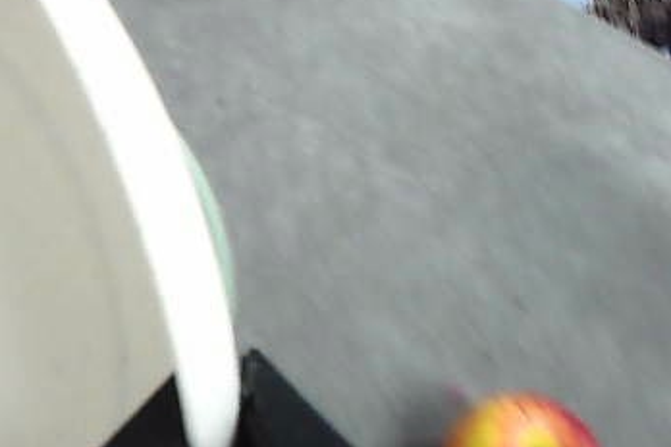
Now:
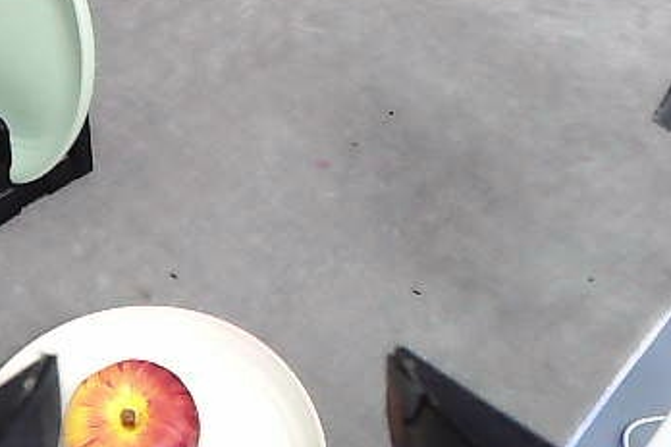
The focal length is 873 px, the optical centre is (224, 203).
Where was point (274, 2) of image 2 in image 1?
[340, 128]
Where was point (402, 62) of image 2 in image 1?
[513, 224]
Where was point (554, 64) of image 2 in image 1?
out of view
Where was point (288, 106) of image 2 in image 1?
[392, 295]
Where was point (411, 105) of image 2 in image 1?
[540, 291]
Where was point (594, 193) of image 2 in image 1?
out of view
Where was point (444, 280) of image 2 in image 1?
out of view
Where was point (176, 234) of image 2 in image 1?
out of view
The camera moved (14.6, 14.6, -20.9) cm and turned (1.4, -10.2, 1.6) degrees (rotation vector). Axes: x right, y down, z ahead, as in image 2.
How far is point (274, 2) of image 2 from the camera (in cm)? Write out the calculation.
Match in image 1: (340, 128)
Lens distortion: small
Corrected for the turn = (340, 128) rotated by (-1.4, 10.2, -1.6) degrees = (501, 141)
Parallax in x = 501 − 274 = 227 px
Pixels from centre = 501 − 224 = 277 px
Depth = (focal length × move right − pixels from centre × move ahead) / parallax = (873 × 14.6 − 277 × (-20.9)) / 227 = (12745.8 − (-5789.3)) / 227 = 18535.1 / 227 = 81.7 cm
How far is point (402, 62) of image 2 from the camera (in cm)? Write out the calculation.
Match in image 1: (513, 224)
Lens distortion: small
Corrected for the turn = (513, 224) rotated by (-1.4, 10.2, -1.6) degrees = (699, 237)
Parallax in x = 699 − 402 = 297 px
Pixels from centre = 699 − 224 = 475 px
Depth = (focal length × move right − pixels from centre × move ahead) / parallax = (873 × 14.6 − 475 × (-20.9)) / 297 = (12745.8 − (-9927.5)) / 297 = 22673.3 / 297 = 76.3 cm
